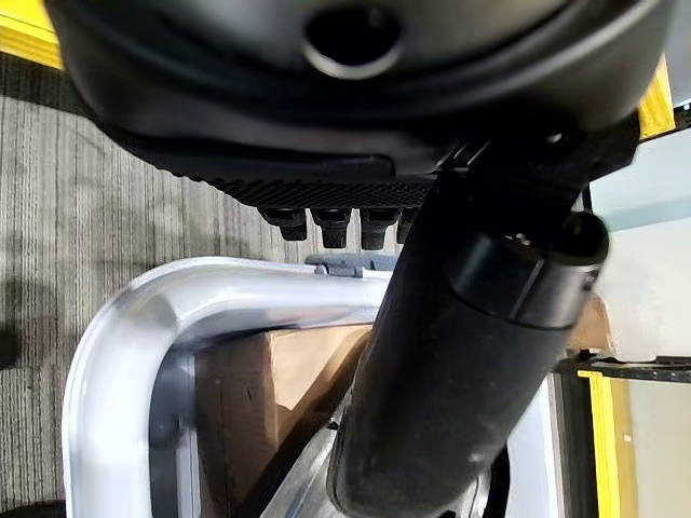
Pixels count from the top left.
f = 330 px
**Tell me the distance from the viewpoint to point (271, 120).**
0.050 m

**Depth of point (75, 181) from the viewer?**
0.467 m

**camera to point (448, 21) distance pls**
0.039 m

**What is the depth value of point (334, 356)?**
0.280 m

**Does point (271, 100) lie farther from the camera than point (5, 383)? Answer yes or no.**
no

